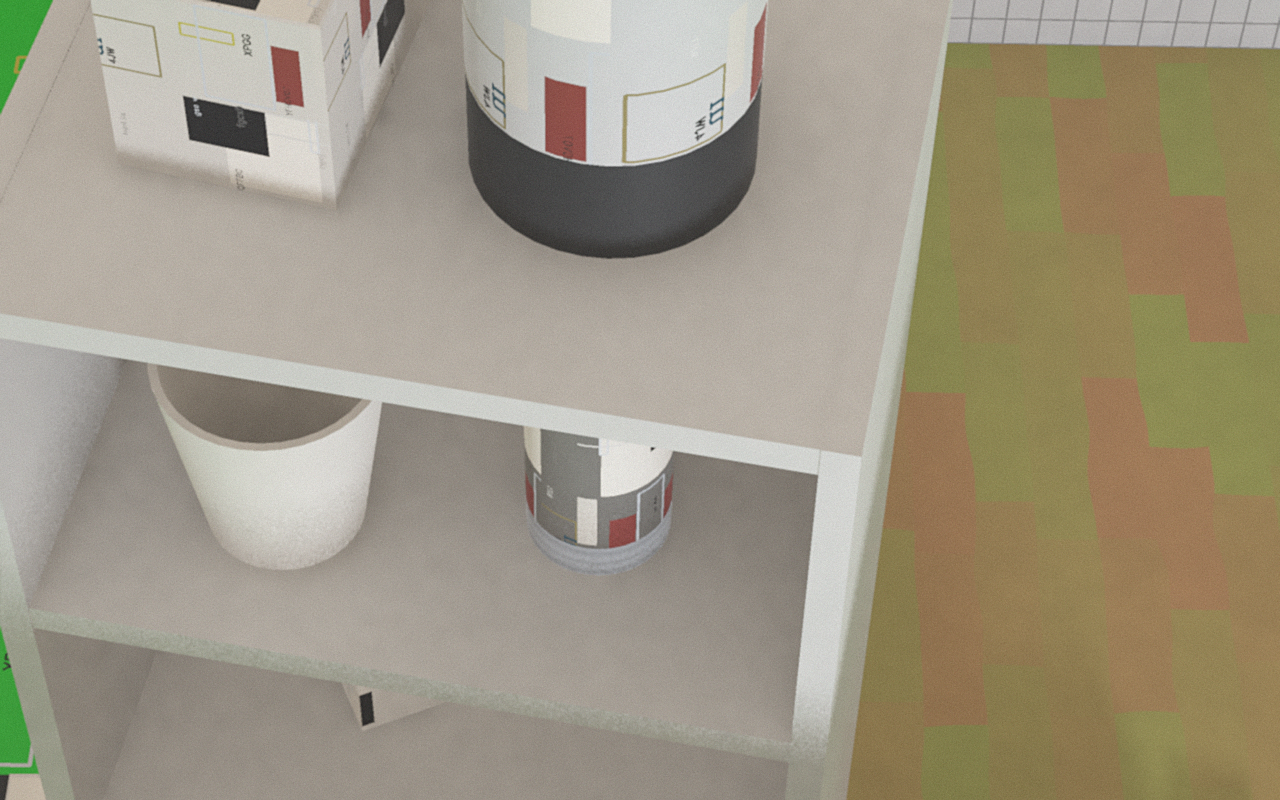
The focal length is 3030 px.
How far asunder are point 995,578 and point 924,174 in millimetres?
621

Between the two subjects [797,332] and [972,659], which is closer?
[797,332]

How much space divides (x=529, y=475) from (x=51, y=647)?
0.587ft

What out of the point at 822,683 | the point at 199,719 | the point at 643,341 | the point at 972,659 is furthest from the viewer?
the point at 972,659

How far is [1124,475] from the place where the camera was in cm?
163.5

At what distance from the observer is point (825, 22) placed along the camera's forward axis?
95.7cm

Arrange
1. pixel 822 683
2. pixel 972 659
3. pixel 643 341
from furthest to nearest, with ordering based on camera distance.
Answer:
1. pixel 972 659
2. pixel 822 683
3. pixel 643 341

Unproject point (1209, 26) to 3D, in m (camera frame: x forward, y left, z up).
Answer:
(1.828, -0.344, 0.226)

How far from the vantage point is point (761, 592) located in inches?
39.61

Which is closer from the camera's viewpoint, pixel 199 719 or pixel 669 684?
pixel 669 684

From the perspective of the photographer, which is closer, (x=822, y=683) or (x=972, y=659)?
(x=822, y=683)

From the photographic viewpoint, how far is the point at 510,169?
0.880m

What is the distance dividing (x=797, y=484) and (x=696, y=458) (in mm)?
36

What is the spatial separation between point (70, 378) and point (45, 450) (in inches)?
1.11

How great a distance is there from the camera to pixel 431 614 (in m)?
0.998

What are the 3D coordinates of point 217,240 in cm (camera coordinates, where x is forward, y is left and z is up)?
(89.5, 12.5, 4.7)

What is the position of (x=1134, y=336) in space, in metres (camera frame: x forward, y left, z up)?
(1.696, -0.277, 0.036)

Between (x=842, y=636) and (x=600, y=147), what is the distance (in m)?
0.184

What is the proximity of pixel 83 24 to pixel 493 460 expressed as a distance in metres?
0.206

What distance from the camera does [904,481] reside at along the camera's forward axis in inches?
64.17

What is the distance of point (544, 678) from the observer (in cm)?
98.3

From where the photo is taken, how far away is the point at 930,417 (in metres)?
1.658

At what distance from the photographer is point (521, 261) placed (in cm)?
89.2
